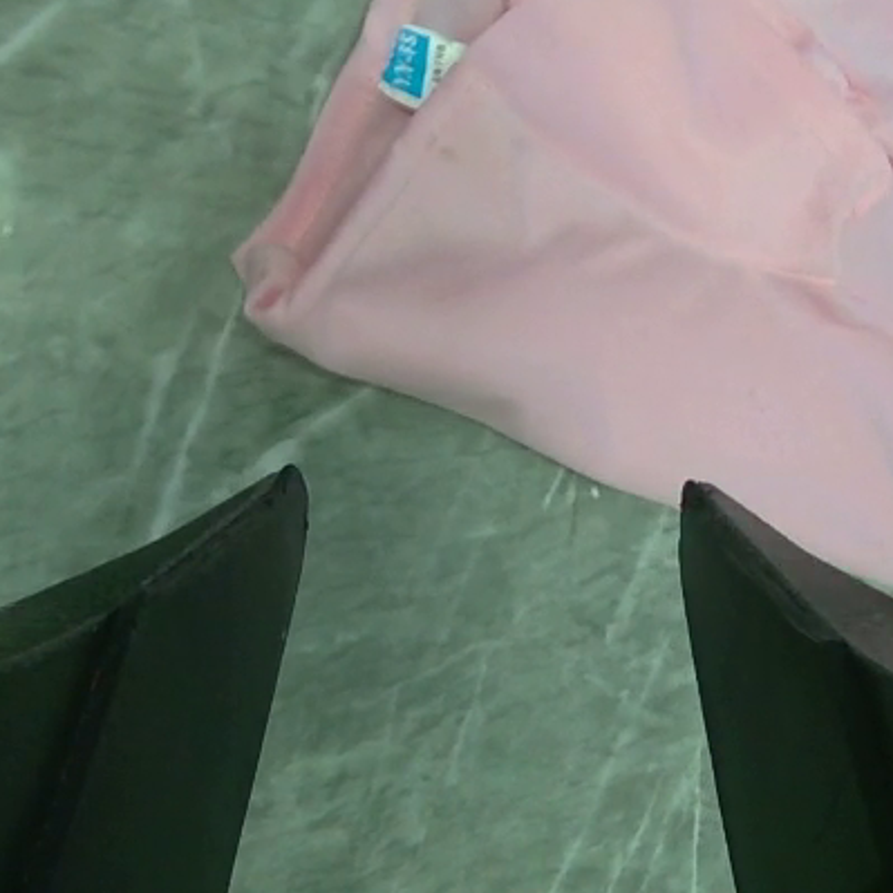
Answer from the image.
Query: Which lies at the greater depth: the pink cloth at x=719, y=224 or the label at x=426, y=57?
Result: pink cloth
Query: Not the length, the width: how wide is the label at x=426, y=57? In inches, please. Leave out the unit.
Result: 0.6
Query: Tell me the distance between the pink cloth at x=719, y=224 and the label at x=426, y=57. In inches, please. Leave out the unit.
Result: 5.5
